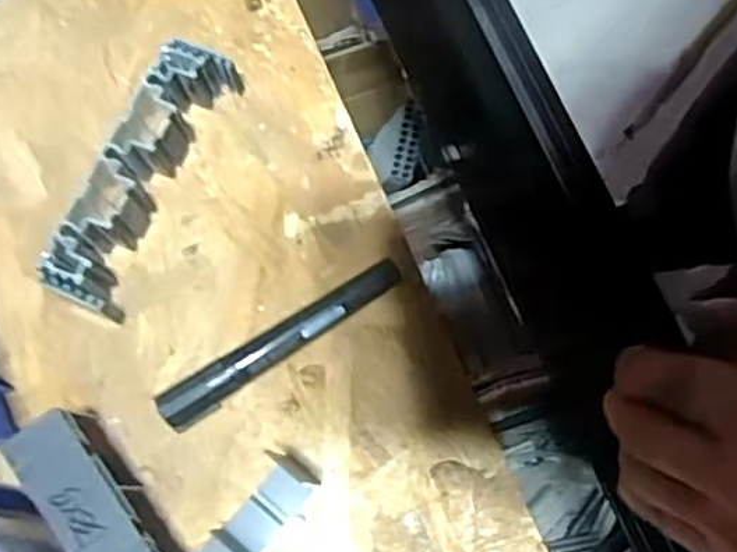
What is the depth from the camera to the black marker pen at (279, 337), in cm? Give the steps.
Opposite edges: (162, 417), (401, 274)
Actual size across the line of sight ≈ 14.4 cm
Apparent size = √((401 − 162)² + (417 − 274)²) = 279 px
Focal length ≈ 790 px
Distance = focal length × actual size / apparent size = 790 × 14.4 / 279 = 40.8 cm
